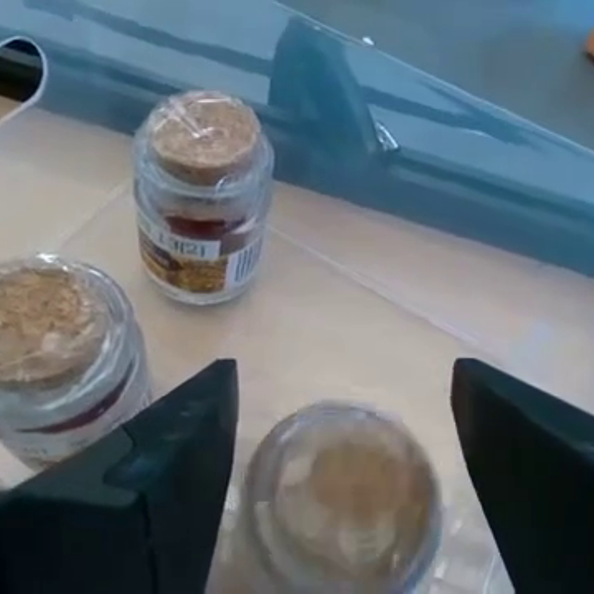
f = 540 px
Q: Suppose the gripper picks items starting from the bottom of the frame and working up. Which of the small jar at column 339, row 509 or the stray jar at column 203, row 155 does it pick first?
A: the small jar
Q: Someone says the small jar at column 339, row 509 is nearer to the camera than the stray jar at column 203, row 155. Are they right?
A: yes
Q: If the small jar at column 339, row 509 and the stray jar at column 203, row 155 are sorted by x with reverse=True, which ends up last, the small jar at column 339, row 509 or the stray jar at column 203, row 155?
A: the stray jar
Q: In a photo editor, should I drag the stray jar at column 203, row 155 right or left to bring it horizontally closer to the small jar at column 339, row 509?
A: right
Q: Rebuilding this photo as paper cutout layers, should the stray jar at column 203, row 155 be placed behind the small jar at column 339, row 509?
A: yes
